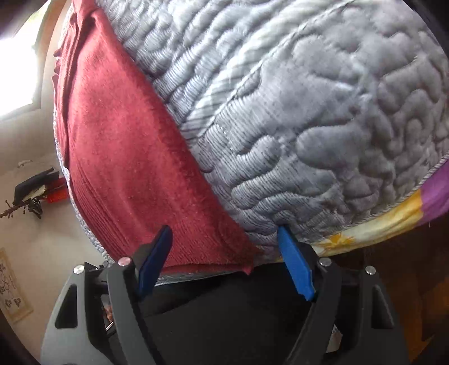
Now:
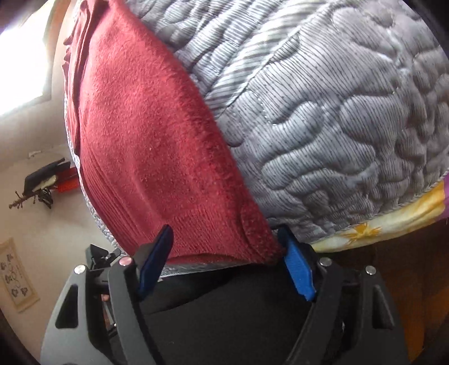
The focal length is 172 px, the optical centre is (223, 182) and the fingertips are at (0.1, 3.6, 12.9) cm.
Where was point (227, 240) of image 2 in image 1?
[209, 251]
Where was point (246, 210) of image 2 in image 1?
[222, 225]
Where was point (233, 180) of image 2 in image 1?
[208, 201]
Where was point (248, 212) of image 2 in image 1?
[225, 227]
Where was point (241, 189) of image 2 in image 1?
[214, 210]
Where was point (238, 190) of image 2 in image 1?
[213, 209]
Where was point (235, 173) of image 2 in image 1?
[209, 195]
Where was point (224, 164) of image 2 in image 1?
[200, 188]
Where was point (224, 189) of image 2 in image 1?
[201, 209]
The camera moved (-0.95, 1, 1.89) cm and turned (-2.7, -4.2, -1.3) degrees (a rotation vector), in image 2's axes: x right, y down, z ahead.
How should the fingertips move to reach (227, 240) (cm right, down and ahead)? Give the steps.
Match in image 1: (209, 251)
Lens distortion: too large to triangulate
Depth ≈ 12.4 cm
Right of the camera ≈ 0.3 cm
Down from the camera ≈ 4.4 cm
Offset = (right, down, depth) − fingertips = (0.3, 4.4, 12.4) − (0.1, 3.6, 12.9) = (0.2, 0.8, -0.5) cm
Between the fingers? yes
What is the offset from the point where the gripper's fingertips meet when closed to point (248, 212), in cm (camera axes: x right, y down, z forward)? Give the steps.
Match in image 1: (225, 227)
Lens distortion: too large to triangulate
Depth ≈ 11.1 cm
Right of the camera = (x − centre x) × depth / focal length = (248 − 223) × 11.1 / 172 = 1.6 cm
Down from the camera = (y − centre y) × depth / focal length = (212 − 182) × 11.1 / 172 = 1.9 cm
Offset = (right, down, depth) − fingertips = (1.6, 1.9, 11.1) − (0.1, 3.6, 12.9) = (1.5, -1.7, -1.8) cm
Between the fingers? no
